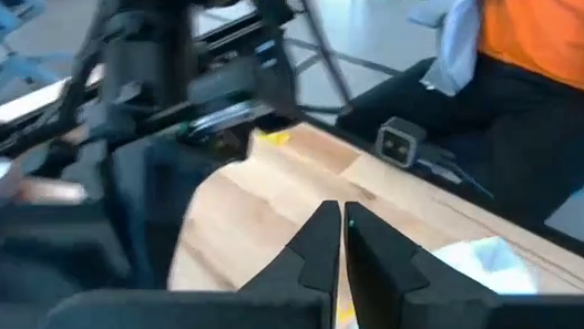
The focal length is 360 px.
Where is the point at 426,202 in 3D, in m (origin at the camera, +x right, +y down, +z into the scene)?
(0.147, 0.041, 0.390)

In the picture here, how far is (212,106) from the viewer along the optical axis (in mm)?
166

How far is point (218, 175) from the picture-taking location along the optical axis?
451mm

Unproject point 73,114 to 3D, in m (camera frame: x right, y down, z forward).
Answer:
(-0.319, -0.073, 0.531)

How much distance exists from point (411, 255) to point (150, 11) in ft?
0.652

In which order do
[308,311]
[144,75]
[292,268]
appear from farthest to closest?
[144,75] → [292,268] → [308,311]

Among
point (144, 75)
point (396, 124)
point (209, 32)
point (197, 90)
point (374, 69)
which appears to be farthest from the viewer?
point (374, 69)

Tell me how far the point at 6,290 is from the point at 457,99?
0.849m

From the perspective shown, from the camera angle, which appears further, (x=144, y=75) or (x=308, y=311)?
(x=144, y=75)

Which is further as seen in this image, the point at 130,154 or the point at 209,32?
the point at 209,32

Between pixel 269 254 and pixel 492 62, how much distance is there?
718 mm

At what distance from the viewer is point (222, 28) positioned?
72.3 centimetres

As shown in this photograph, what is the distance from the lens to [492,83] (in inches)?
30.09

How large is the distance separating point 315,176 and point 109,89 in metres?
0.281

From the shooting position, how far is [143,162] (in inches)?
6.83

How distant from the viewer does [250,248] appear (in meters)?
0.368

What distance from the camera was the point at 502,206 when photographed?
37.3cm

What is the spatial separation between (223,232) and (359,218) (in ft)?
1.034

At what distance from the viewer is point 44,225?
165 mm

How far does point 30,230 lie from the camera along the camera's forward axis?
0.163 metres

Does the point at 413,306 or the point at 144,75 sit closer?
the point at 413,306

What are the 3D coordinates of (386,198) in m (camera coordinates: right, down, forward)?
(0.105, 0.038, 0.399)

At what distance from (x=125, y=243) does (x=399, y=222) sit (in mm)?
278
